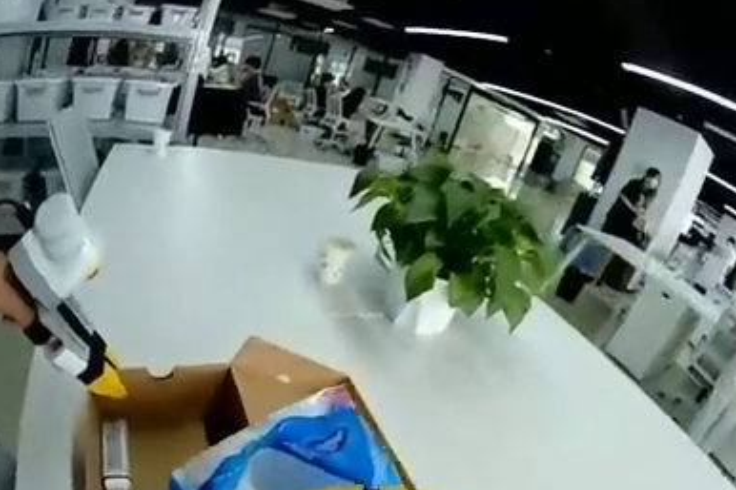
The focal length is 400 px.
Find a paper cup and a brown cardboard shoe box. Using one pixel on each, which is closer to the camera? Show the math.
Paper cup: at (336, 252), depth ≈ 77.4 cm
Brown cardboard shoe box: at (178, 414), depth ≈ 39.7 cm
Comparison: 39.7 < 77.4
Closer to the camera: brown cardboard shoe box
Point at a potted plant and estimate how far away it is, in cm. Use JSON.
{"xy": [466, 252], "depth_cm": 62.4}
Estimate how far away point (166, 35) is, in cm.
152.1
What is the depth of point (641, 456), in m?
0.606
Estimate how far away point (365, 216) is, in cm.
126.6
